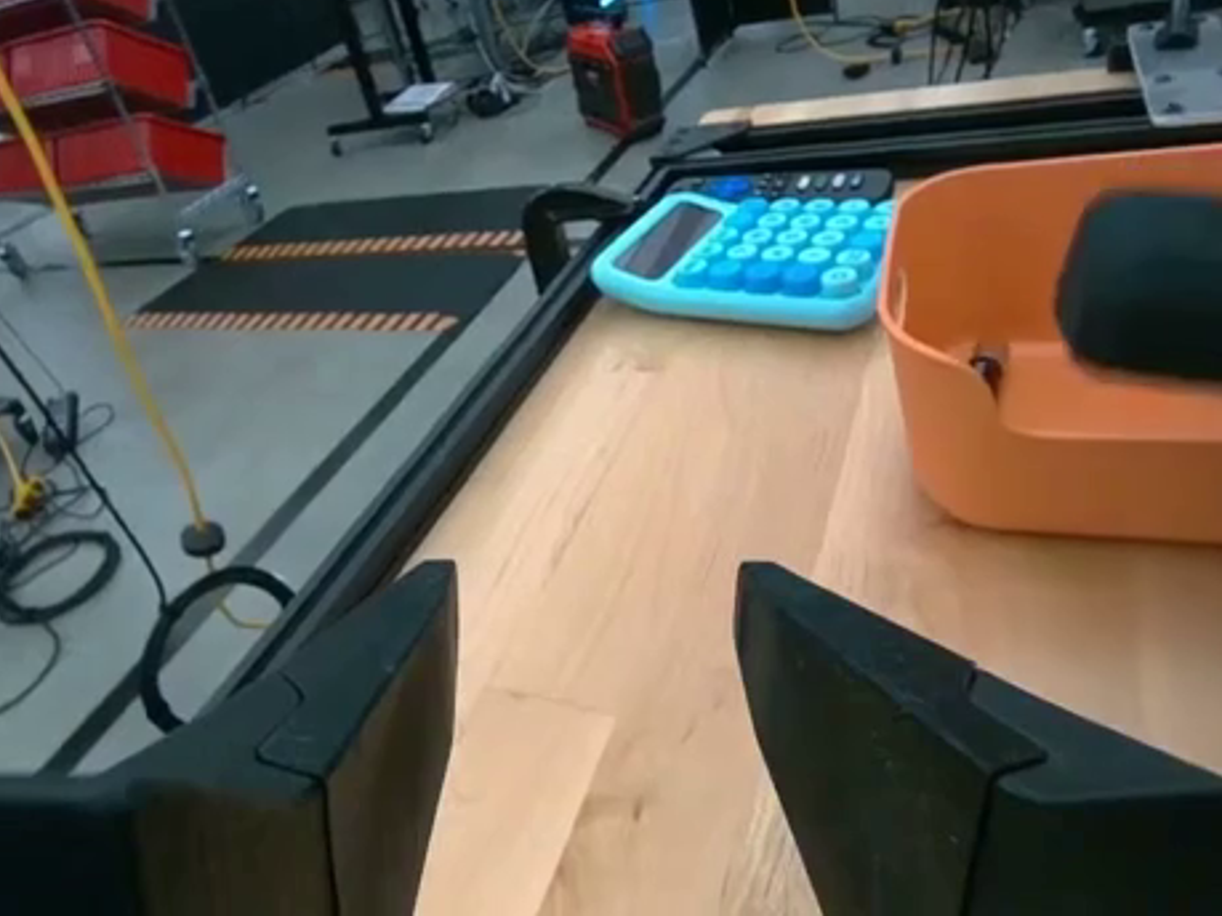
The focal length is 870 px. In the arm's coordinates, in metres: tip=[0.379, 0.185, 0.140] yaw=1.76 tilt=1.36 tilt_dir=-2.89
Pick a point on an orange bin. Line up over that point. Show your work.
Orange bin: at (1082, 451)
Where the gripper would land: below the image
Gap right in the image ≈ 0.130 m
Gap up in the image ≈ 0.133 m
Image right, in the arm's axes = (cos(yaw), sin(yaw)) = (cos(1.76), sin(1.76)) = (-0.188, 0.982)
Image up, in the arm's axes = (-sin(yaw), cos(yaw)) = (-0.982, -0.188)
Move = gap right × image right + gap up × image up = 0.130 × (-0.188, 0.982) + 0.133 × (-0.982, -0.188) = (-0.155, 0.103) m
New position = tip + move = (0.379, 0.185) + (-0.155, 0.103) = (0.224, 0.288) m
Distance to move = √((-0.155)² + 0.103²) = 0.186 m
Lined up already (within 0.02 m)? 0.186 ≥ 0.02, so no
